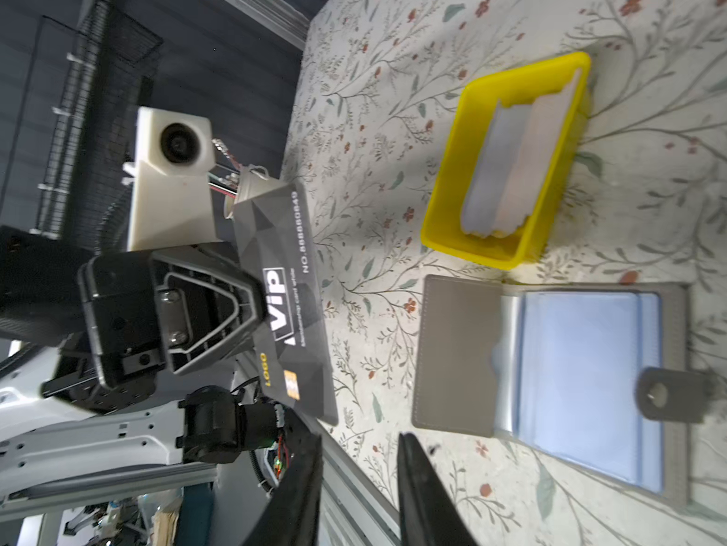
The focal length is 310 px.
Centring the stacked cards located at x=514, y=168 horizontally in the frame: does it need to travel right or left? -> left
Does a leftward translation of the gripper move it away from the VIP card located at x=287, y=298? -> nope
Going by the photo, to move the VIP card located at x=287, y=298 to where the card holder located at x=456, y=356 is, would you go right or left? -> right
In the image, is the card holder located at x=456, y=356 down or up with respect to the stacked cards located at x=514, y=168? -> down
